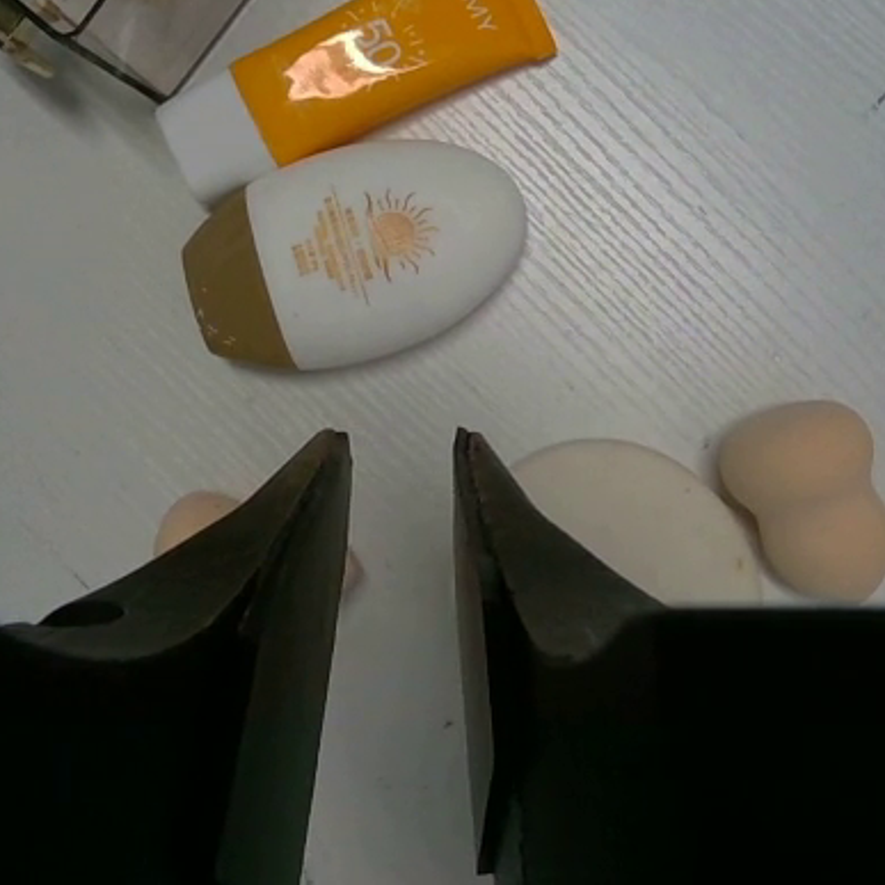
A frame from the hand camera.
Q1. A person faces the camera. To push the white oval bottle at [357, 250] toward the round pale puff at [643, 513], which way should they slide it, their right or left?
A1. left

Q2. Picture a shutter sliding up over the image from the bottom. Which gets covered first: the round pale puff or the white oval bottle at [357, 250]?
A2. the round pale puff

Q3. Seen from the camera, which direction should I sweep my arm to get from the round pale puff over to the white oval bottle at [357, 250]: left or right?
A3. left

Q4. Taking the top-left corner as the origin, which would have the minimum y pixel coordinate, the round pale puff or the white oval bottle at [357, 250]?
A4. the white oval bottle

